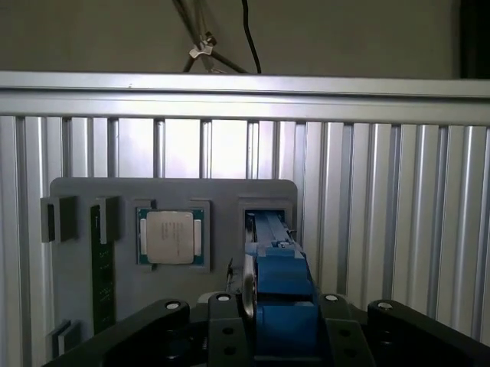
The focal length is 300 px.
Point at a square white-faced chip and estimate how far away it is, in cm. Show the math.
Position in the image: (169, 228)
Edge pixels: (169, 211), (169, 263)
Size in pixels = 263 - 211 = 52 px
Actual size ≈ 4.2 cm
Depth = focal length * actual size / size in pixels = 300 * 4.2 / 52 = 24.2 cm
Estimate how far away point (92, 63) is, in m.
1.049
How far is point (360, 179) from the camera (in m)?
0.255
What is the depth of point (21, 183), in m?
0.258
